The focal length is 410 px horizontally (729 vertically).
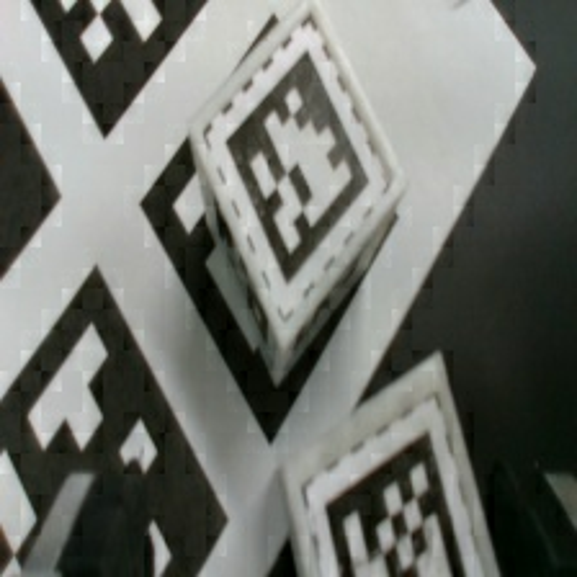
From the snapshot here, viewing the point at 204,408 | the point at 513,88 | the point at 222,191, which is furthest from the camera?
the point at 513,88

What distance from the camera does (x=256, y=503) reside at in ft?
0.313

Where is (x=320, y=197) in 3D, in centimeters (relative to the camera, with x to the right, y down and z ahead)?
(0.5, -0.9, 7.7)

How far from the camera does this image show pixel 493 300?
0.108m

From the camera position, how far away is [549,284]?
0.110 meters

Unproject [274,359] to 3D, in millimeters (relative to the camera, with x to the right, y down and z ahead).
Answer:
(-4, 9, 86)

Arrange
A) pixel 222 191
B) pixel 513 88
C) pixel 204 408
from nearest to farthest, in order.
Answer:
pixel 222 191, pixel 204 408, pixel 513 88

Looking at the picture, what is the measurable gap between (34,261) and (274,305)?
6.6 cm

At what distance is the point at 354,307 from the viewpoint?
0.343ft

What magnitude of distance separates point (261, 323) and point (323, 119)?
0.027 m

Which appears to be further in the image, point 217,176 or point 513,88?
point 513,88

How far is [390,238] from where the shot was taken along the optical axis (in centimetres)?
10.8

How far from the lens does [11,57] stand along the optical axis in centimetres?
10.9

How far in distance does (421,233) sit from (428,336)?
0.63 inches

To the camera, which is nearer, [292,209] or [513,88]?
[292,209]

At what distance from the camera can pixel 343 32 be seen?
0.386 ft

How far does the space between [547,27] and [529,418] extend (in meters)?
0.068

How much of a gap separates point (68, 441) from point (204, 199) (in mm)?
45

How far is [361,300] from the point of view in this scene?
105 millimetres

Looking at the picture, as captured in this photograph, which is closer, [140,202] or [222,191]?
[222,191]

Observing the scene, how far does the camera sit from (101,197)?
10.5 cm

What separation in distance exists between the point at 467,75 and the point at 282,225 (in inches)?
2.87

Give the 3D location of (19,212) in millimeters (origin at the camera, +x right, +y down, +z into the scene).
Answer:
(-69, -10, 102)
